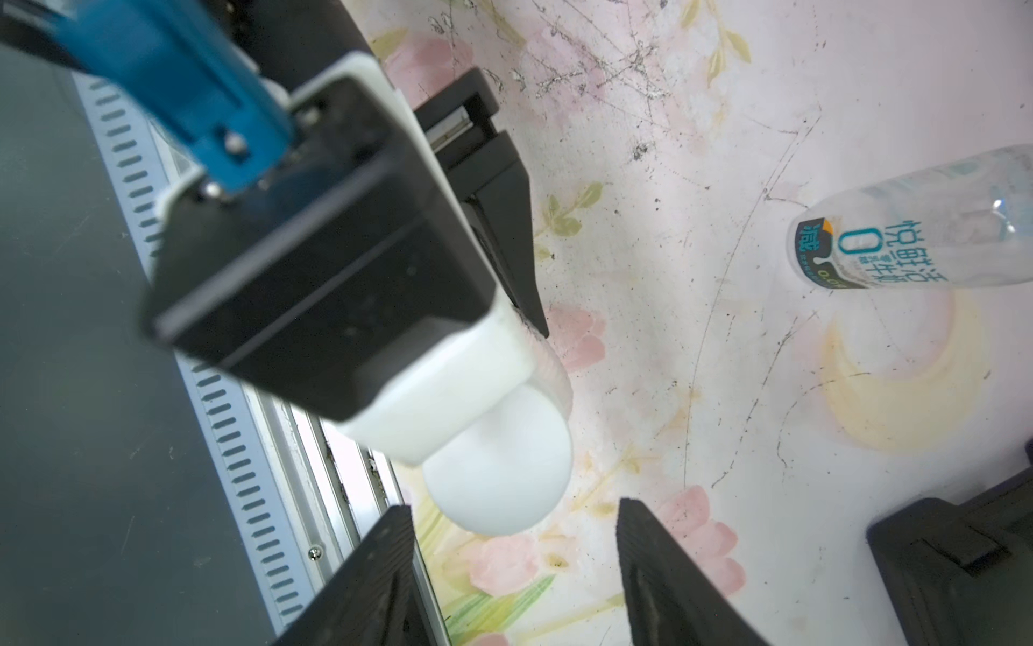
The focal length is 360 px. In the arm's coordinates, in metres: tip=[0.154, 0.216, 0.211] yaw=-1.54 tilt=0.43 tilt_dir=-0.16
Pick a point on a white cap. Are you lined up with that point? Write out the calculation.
White cap: pixel (503, 465)
Spot straight below the gripper: (513, 521)
Error right in the picture ≈ -0.003 m
Error up in the picture ≈ 0.018 m
Picture right, in the arm's axes = (cos(yaw), sin(yaw)) = (cos(-1.54), sin(-1.54)) = (0.031, -1.000)
Picture up, in the arm's axes = (-sin(yaw), cos(yaw)) = (1.000, 0.031)
Move = error right · picture right + error up · picture up = -0.003 · (0.031, -1.000) + 0.018 · (1.000, 0.031) = (0.018, 0.004) m
New position = tip + move = (0.154, 0.216) + (0.018, 0.004) = (0.172, 0.220) m
Distance to move = √(0.018² + 0.004²) = 0.018 m
Lined up (within 0.02 m)? 0.018 < 0.02, so yes
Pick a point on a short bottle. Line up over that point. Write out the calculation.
Short bottle: pixel (905, 235)
Spot straight below the gripper: (513, 521)
Error right in the picture ≈ 0.240 m
Error up in the picture ≈ 0.091 m
Picture right, in the arm's axes = (cos(yaw), sin(yaw)) = (cos(-1.54), sin(-1.54)) = (0.031, -1.000)
Picture up, in the arm's axes = (-sin(yaw), cos(yaw)) = (1.000, 0.031)
Move = error right · picture right + error up · picture up = 0.240 · (0.031, -1.000) + 0.091 · (1.000, 0.031) = (0.098, -0.237) m
New position = tip + move = (0.154, 0.216) + (0.098, -0.237) = (0.252, -0.021) m
Distance to move = √(0.098² + (-0.237)²) = 0.256 m
Lined up already (within 0.02 m)? 0.256 ≥ 0.02, so no
